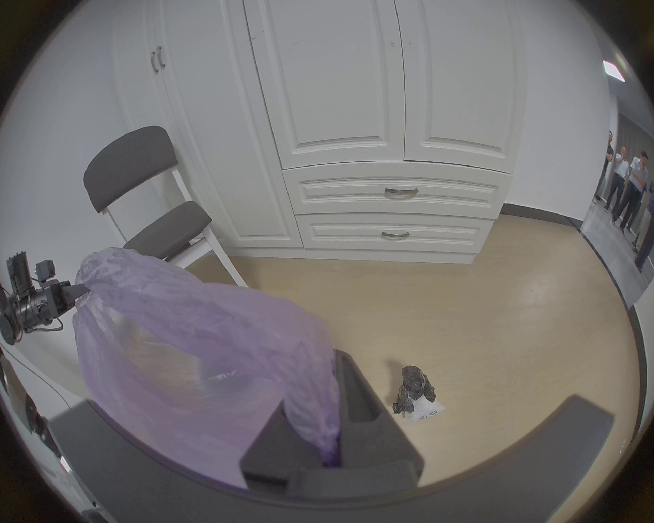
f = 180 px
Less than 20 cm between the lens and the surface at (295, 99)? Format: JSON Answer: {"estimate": false}
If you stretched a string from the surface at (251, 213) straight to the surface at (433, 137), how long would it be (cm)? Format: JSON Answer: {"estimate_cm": 72.9}
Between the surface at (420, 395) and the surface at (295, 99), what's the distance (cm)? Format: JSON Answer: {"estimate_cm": 82.5}
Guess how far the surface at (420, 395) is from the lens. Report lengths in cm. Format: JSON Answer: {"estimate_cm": 31.0}
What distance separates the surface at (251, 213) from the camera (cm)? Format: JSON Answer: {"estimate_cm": 71.8}
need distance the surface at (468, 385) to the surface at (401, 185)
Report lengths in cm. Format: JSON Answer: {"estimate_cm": 66.6}
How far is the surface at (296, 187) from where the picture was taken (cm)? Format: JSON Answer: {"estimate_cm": 59.5}
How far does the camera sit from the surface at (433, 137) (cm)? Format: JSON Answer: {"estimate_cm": 39.5}
